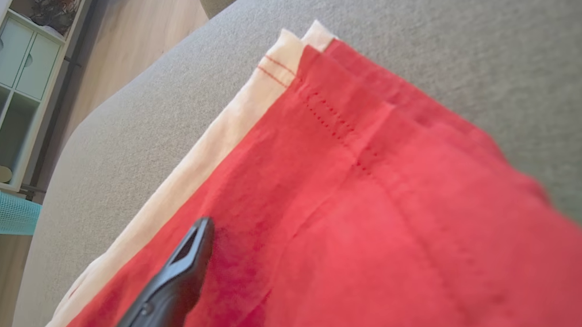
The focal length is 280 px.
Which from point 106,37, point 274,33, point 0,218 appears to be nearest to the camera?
point 274,33

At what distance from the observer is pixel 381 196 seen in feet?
0.267

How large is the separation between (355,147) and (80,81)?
8.002 ft

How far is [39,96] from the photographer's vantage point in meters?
1.703

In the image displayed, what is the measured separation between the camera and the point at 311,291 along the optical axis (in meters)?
0.082

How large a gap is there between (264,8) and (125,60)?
160.3 centimetres

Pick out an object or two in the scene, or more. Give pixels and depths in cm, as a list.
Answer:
- red cloth (386, 229): 7.7 cm

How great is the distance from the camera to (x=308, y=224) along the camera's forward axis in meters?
0.091

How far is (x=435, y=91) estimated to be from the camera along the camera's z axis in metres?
0.100

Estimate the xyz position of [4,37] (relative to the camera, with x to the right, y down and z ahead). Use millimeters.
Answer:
(-1775, -794, 1580)

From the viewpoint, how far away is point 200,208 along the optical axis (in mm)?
113

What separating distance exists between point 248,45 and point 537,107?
150mm

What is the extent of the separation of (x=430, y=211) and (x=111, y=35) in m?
2.233

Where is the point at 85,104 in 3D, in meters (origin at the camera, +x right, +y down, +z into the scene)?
(-1.295, -0.373, 1.685)

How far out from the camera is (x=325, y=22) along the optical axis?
0.144 metres

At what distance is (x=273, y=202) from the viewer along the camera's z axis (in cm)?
10.0

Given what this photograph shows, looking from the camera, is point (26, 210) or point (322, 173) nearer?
point (322, 173)

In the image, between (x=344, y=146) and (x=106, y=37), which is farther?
(x=106, y=37)
